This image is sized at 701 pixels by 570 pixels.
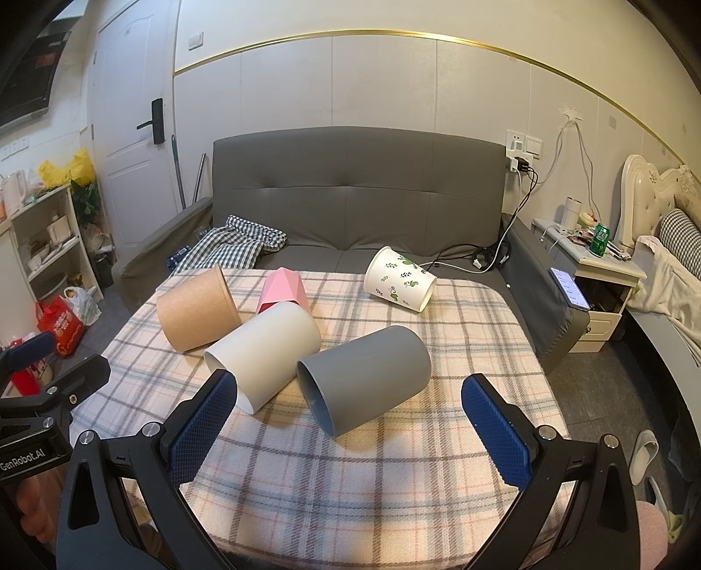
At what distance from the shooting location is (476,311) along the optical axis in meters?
0.360

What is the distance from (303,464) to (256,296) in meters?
0.262

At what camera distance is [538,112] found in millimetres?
696

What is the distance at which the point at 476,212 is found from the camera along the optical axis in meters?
0.864

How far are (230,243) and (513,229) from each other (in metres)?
1.012

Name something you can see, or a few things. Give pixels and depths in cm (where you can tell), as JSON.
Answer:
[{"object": "nightstand", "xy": [600, 271]}, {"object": "leaf-print cup", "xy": [401, 284], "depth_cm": 33.8}, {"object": "brown cup", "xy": [196, 313], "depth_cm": 25.7}, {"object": "white cup", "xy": [267, 351], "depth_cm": 21.7}, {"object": "grey cup", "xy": [364, 377], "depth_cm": 19.3}, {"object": "pink cup", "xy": [283, 293], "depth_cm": 28.7}]

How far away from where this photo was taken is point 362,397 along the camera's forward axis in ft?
0.615

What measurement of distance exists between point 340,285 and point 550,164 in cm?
108.9

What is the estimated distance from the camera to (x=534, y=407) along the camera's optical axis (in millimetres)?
221

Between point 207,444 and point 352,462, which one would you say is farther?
point 352,462

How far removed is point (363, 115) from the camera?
850mm

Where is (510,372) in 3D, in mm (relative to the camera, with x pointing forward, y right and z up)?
(266, 187, -90)

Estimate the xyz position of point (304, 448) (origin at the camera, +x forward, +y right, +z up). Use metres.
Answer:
(0.201, -0.039, -0.131)

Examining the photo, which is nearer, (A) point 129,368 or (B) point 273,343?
(B) point 273,343

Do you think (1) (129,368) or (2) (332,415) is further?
(1) (129,368)

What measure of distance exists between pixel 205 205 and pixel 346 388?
111.7 cm

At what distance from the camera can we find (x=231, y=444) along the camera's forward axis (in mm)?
196

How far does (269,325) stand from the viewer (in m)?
0.235
